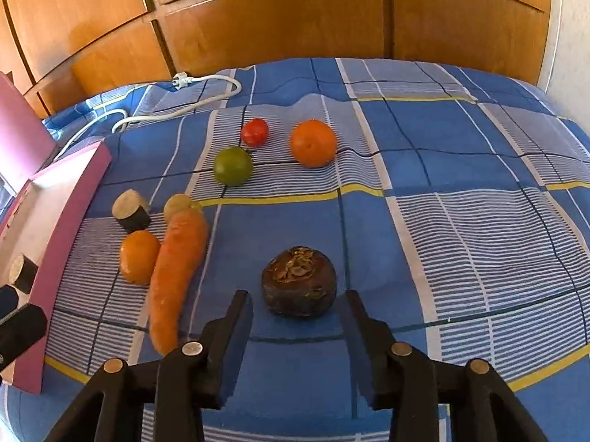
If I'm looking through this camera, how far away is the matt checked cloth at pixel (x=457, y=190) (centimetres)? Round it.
About 19 centimetres

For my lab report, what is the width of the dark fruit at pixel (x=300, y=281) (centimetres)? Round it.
About 4 centimetres

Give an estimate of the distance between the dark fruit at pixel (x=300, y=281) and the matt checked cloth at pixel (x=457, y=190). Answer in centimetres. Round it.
About 15 centimetres

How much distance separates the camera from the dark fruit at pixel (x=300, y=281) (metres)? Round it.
About 0.14 metres

